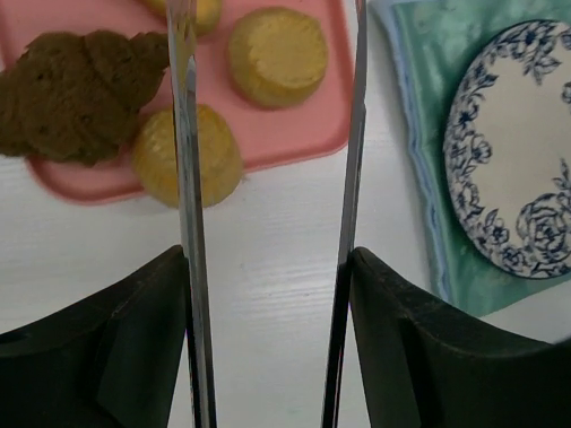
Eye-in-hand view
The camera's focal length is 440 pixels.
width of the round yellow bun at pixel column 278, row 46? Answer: About 0.063 m
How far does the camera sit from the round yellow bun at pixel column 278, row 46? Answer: About 0.268 m
